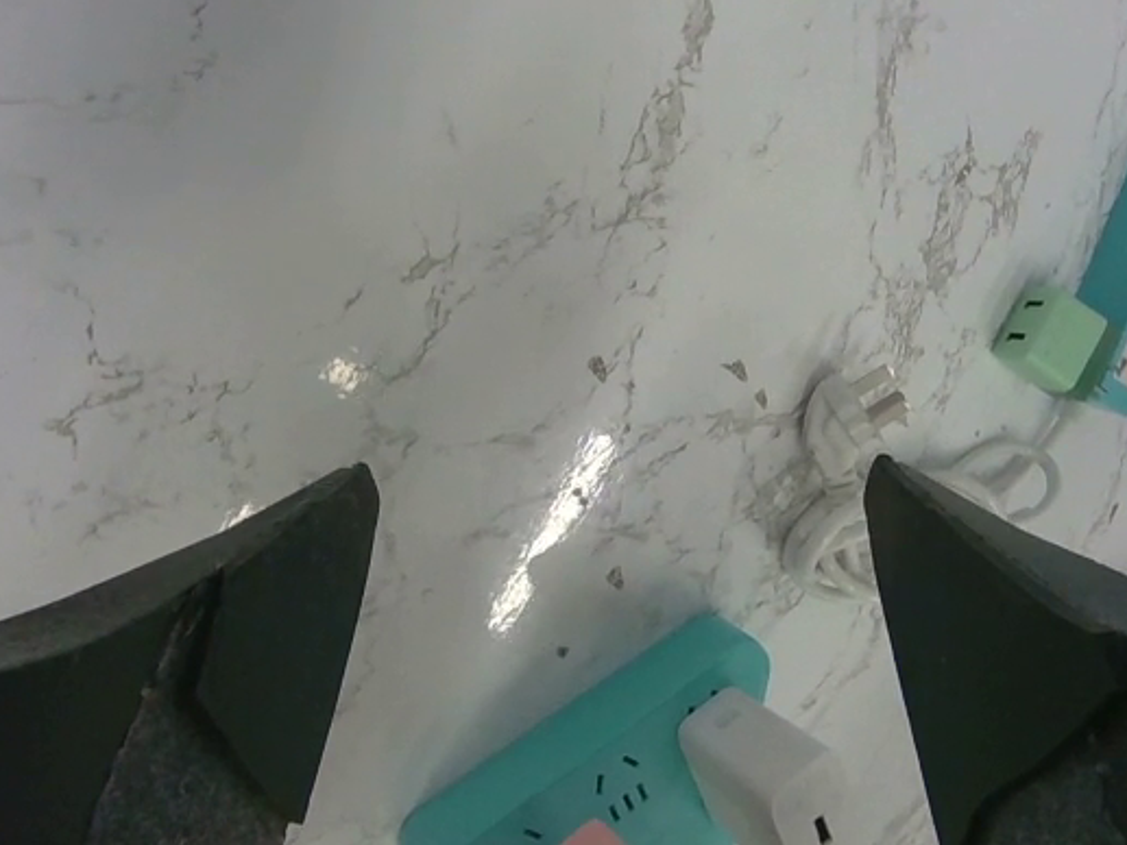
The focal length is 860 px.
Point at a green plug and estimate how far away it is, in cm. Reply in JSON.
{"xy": [1053, 332], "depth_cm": 39.7}
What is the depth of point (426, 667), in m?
0.289
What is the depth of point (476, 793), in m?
0.301
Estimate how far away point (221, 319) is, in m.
0.222
